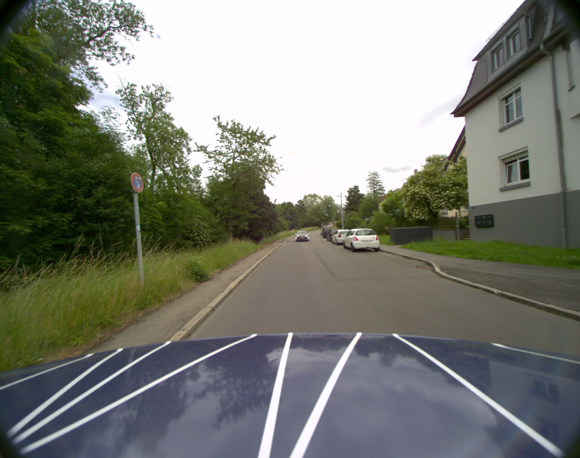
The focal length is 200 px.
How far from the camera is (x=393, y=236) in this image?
15.6 m

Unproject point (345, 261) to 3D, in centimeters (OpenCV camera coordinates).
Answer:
(261, 145, 983)

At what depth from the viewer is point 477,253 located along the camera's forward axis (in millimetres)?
9070

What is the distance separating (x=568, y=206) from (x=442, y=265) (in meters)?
6.60

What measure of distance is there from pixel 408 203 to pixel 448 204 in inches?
138

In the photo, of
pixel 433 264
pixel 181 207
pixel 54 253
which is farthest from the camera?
pixel 181 207

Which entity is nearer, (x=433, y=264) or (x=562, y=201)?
(x=433, y=264)

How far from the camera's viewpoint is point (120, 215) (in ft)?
32.8

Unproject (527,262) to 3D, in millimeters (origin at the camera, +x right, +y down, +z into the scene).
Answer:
(8121, 1068, 6987)

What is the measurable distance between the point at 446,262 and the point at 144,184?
51.7 ft

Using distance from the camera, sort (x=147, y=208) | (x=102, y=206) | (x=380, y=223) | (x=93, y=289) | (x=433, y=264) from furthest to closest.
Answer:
(x=380, y=223) → (x=147, y=208) → (x=102, y=206) → (x=433, y=264) → (x=93, y=289)

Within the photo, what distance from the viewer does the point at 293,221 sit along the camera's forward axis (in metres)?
66.0

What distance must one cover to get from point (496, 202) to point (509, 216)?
115 centimetres

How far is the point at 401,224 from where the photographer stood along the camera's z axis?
922 inches

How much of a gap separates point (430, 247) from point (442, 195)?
765cm

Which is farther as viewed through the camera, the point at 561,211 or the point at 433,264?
the point at 561,211

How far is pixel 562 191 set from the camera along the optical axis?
8.78 m

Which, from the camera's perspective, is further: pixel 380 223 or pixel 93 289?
pixel 380 223

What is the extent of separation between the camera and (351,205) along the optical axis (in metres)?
78.2

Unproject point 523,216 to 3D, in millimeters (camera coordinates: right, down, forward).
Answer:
(11958, -740, 10472)

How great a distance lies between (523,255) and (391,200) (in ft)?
56.8

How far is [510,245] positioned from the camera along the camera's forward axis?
33.7ft

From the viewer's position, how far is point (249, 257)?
40.0 feet
